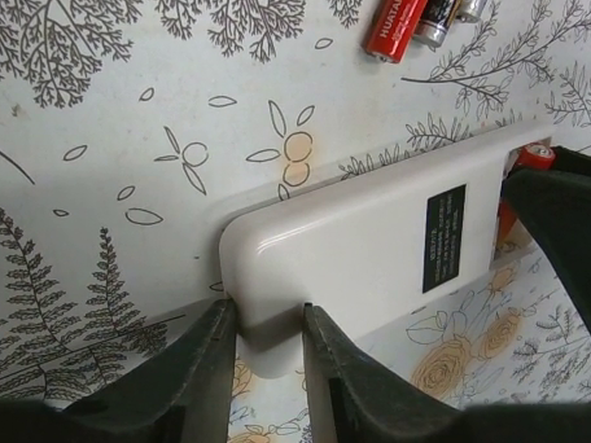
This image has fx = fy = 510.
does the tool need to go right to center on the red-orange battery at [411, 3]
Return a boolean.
true
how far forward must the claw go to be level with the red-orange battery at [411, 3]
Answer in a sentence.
The forward distance from the fingertips along the gripper's axis to the red-orange battery at [411, 3] is 55mm.
